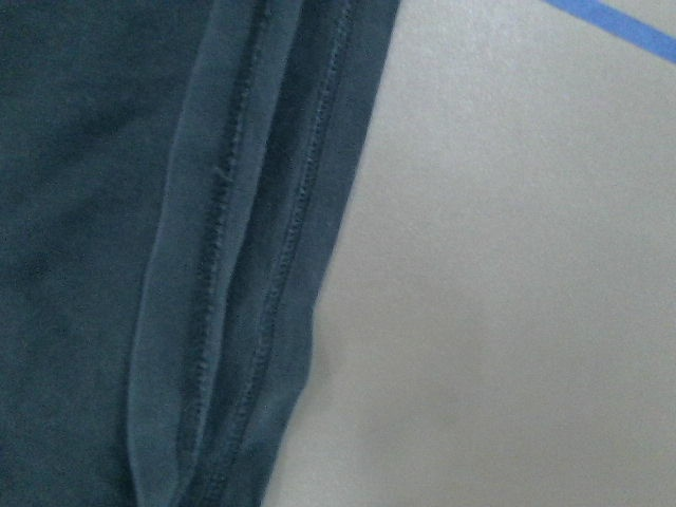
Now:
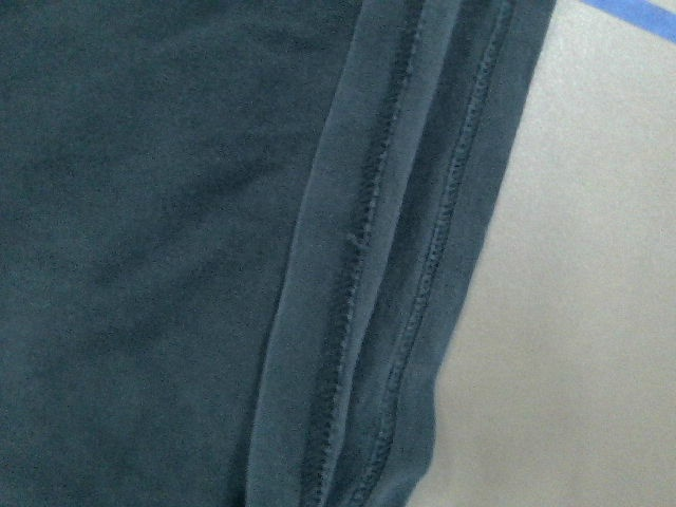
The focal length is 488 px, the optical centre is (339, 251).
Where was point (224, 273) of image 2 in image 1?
[103, 210]
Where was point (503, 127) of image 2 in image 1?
[369, 70]
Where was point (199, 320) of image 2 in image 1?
[81, 255]
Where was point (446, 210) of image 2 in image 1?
[314, 148]
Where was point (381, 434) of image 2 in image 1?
[259, 353]
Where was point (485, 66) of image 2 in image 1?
[347, 13]
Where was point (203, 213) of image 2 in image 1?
[79, 153]
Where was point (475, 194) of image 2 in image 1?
[345, 134]
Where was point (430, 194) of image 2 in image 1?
[300, 134]
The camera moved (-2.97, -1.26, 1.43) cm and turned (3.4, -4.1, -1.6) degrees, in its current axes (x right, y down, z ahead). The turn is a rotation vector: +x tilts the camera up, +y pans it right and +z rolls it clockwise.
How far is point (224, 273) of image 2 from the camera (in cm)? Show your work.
Match in image 1: (103, 210)
Lens distortion: small
Corrected for the turn = (103, 210) rotated by (-3.4, 4.1, 1.6) degrees = (146, 234)
Parallax in x = 146 − 224 = -78 px
Pixels from centre = 146 − 339 = -193 px
Depth = (focal length × move right − pixels from centre × move ahead) ÷ parallax = (488 × (-2.97) − (-193) × 1.43) ÷ (-78) = (-1449.36 − (-275.99)) ÷ (-78) = -1173.37 ÷ (-78) = 15.0 cm
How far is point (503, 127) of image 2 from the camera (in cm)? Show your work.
Match in image 1: (369, 70)
Lens distortion: small
Corrected for the turn = (369, 70) rotated by (-3.4, 4.1, 1.6) degrees = (408, 102)
Parallax in x = 408 − 503 = -95 px
Pixels from centre = 408 − 339 = 69 px
Depth = (focal length × move right − pixels from centre × move ahead) ÷ parallax = (488 × (-2.97) − 69 × 1.43) ÷ (-95) = (-1449.36 − 98.67) ÷ (-95) = -1548.03 ÷ (-95) = 16.3 cm
